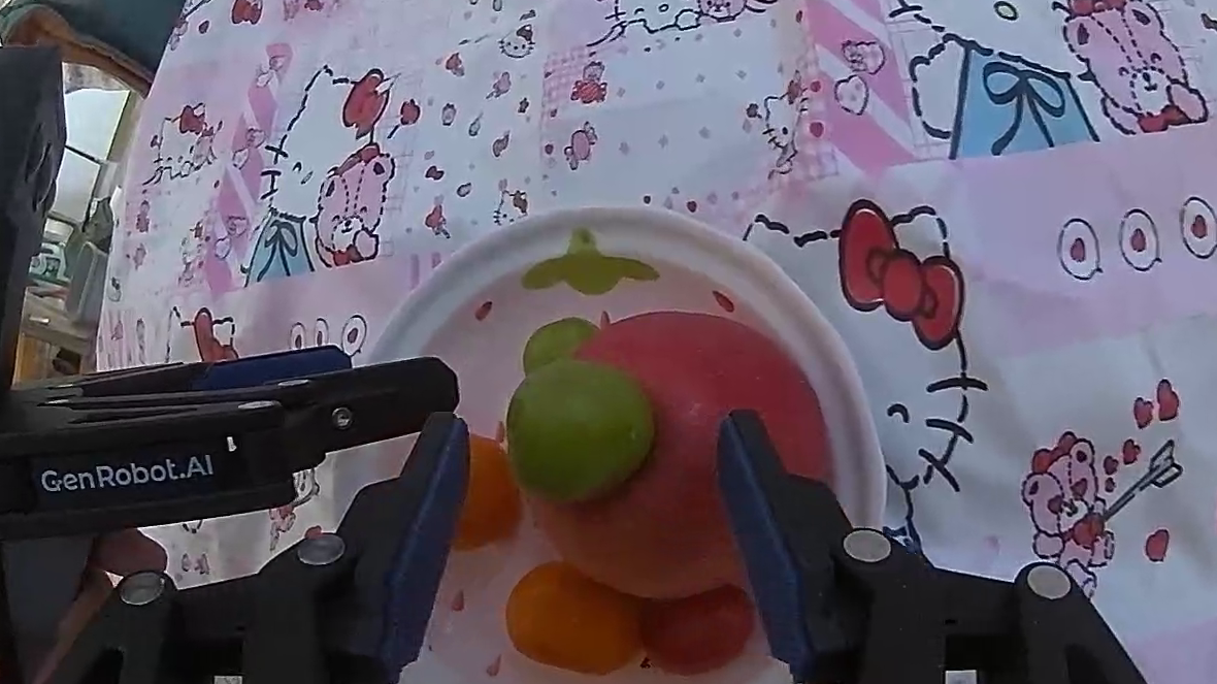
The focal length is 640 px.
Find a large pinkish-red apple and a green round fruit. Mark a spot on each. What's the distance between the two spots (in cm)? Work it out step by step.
Large pinkish-red apple: at (660, 536), depth ≈ 13.6 cm
Green round fruit: at (580, 420), depth ≈ 12.6 cm
Offset in the image plane ≈ 3.6 cm
Depth offset = 13.6 - 12.6 = 1.0 cm
Straight-line distance = √(offset in the image plane² + depth offset²) = √(3.6² + 1.0²) = 3.7 cm
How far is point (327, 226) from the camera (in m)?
0.280
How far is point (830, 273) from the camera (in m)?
0.184
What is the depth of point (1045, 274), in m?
0.148
